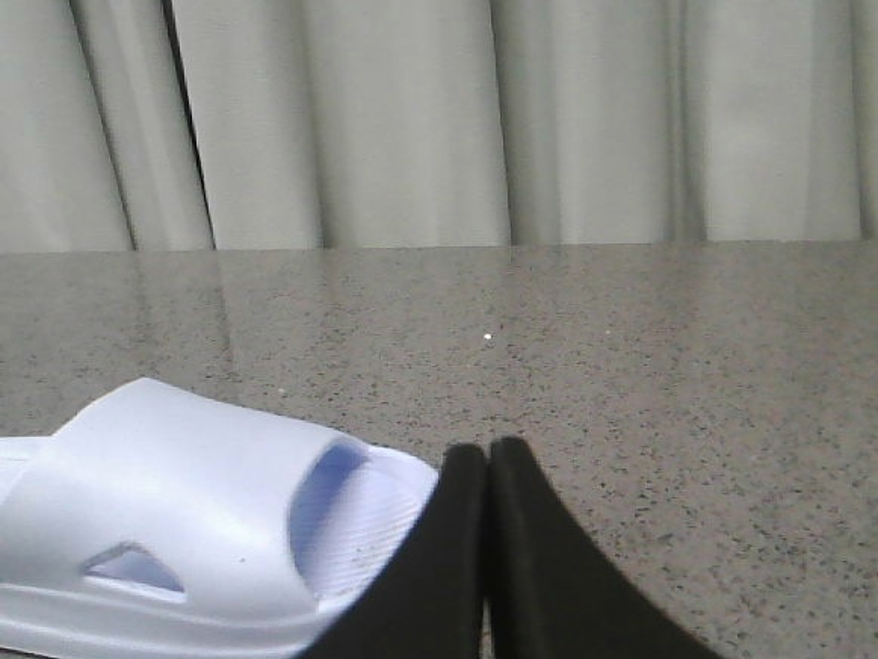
the slipper at (189, 531) sideways correction: left 8.6cm
Gripper-view vertical move to the slipper at (189, 531): down
fingertip approach offset of the slipper at (189, 531): 8.1cm
